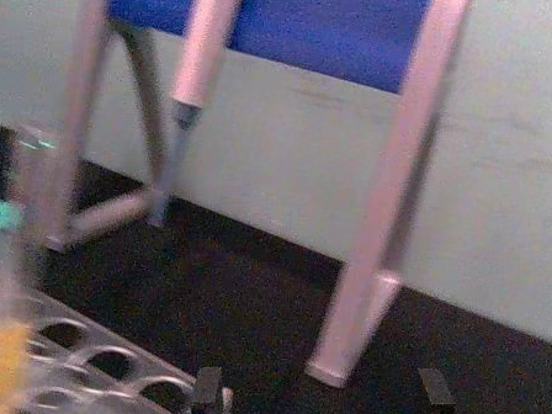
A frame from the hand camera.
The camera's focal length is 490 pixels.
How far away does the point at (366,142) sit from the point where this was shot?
Maybe 47.1 centimetres.
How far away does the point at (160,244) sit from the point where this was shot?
Maybe 49.2 centimetres.
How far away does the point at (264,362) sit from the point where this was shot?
Maybe 36.2 centimetres.
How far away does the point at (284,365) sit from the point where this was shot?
Maybe 36.2 centimetres.
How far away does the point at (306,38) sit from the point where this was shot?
Maybe 33.8 centimetres.
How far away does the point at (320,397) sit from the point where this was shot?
Maybe 34.0 centimetres.
